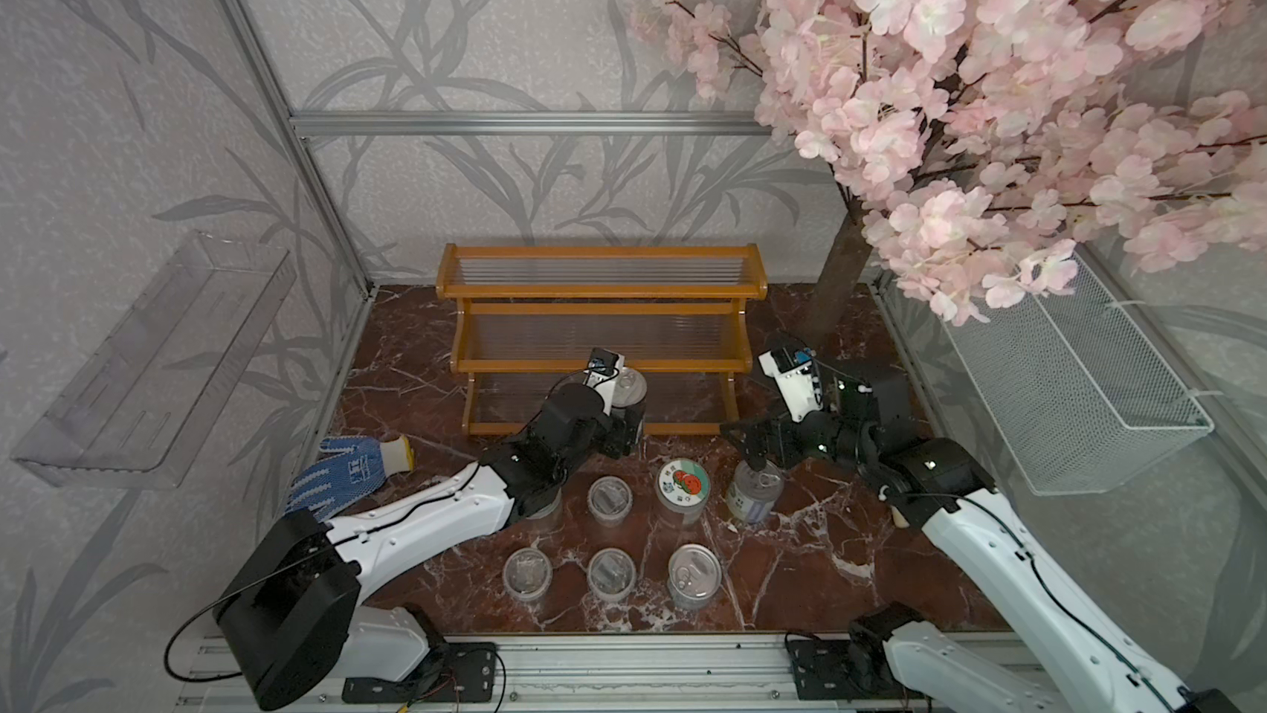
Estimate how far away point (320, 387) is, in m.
1.108
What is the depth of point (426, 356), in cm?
111.2
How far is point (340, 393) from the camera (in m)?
1.058
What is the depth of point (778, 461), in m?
0.662
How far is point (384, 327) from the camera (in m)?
1.158
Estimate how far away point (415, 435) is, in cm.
99.0
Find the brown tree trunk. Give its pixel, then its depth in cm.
(829, 304), 91.5 cm
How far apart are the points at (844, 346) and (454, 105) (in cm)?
88.2
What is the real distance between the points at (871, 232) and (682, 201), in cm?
60.7
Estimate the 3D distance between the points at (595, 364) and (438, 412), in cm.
46.5
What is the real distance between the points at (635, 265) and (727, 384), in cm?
34.7
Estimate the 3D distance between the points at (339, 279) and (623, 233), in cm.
62.6
